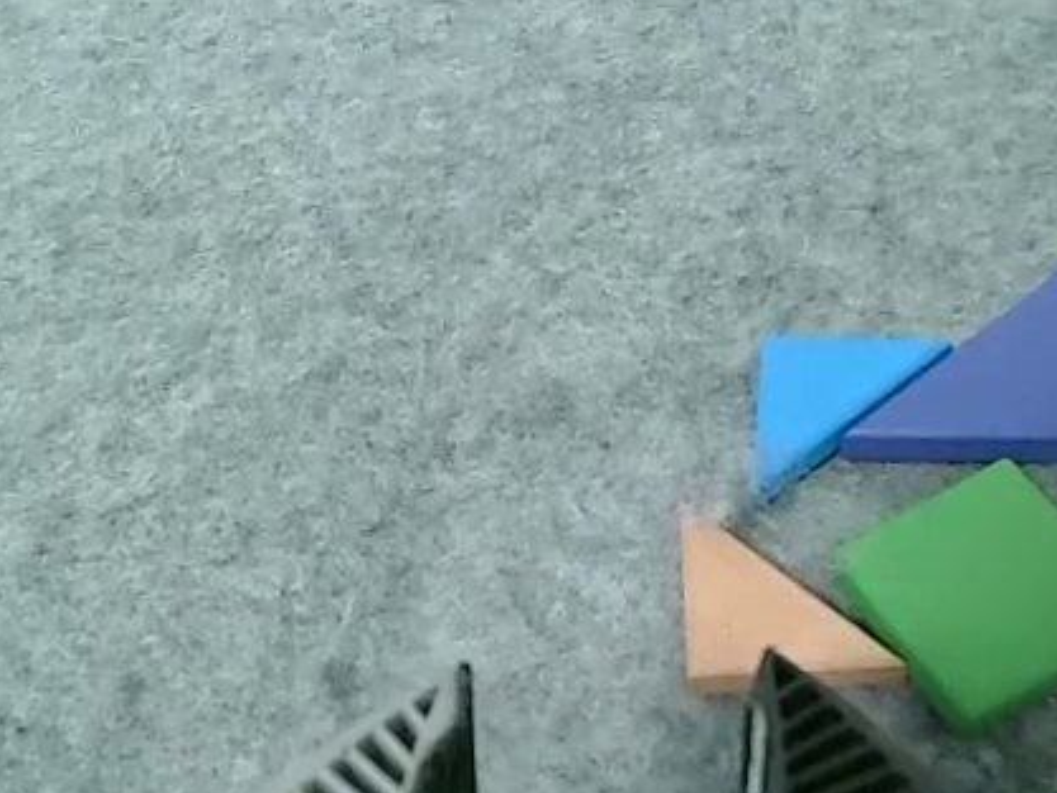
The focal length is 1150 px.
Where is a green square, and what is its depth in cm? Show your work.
Location: (982, 583)
Edges: (941, 494), (1048, 692)
Span in pixels = √((1048 - 941)² + (692 - 494)²) = 225 px
Physical span ≈ 3.3 cm
Depth = focal length · physical span / span in pixels = 1150 · 3.3 / 225 = 16.9 cm
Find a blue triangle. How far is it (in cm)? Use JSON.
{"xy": [825, 386], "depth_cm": 19.7}
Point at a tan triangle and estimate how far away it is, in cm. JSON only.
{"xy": [743, 604], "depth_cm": 17.8}
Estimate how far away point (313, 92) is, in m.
0.250
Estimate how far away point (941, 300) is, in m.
0.210
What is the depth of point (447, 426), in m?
0.200
